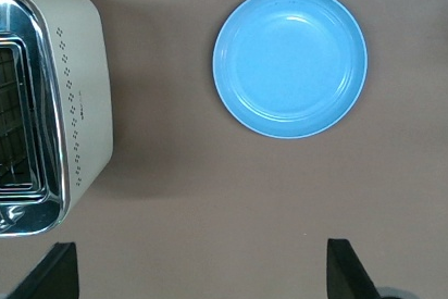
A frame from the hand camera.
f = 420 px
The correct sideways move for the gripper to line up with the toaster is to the left.
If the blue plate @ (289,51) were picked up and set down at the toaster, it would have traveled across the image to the left.
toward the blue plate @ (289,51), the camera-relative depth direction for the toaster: farther
